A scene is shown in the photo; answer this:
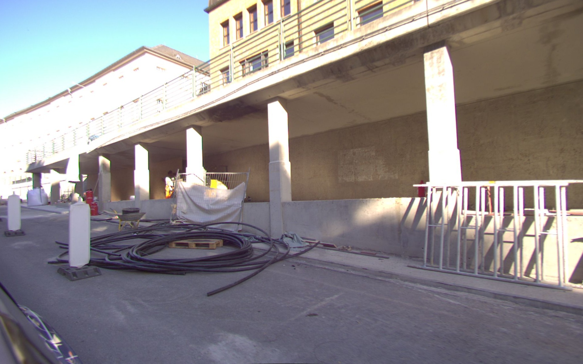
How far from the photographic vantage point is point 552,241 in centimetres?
440

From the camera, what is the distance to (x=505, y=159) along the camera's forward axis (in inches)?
345

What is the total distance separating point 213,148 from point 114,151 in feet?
15.9

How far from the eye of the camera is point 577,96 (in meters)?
7.81

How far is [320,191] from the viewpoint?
1293 cm

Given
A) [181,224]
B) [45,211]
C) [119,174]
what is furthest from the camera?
[119,174]

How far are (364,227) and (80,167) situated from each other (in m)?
19.1

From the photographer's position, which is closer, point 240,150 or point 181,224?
point 181,224

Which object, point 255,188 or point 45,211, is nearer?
point 255,188

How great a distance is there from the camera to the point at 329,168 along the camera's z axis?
12661 millimetres

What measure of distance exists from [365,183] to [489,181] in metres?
6.68

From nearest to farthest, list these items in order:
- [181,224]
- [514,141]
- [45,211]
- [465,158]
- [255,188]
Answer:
[514,141] < [465,158] < [181,224] < [255,188] < [45,211]

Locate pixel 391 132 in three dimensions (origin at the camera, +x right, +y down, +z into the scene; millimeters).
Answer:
(3793, -1700, 10958)

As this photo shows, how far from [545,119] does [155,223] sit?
1279 centimetres

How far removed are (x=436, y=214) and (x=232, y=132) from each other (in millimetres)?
9010

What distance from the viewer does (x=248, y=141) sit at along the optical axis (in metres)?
14.5

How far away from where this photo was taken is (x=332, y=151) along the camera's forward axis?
12.6m

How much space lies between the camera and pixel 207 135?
43.0ft

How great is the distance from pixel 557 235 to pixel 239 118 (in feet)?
29.3

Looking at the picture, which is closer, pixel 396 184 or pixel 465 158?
pixel 465 158

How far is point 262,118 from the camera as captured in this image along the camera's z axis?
10768 millimetres

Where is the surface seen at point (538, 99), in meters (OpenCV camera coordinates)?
(6.90, -2.18, 8.29)

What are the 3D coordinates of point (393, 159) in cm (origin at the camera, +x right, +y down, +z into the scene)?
(384, -77, 1090)
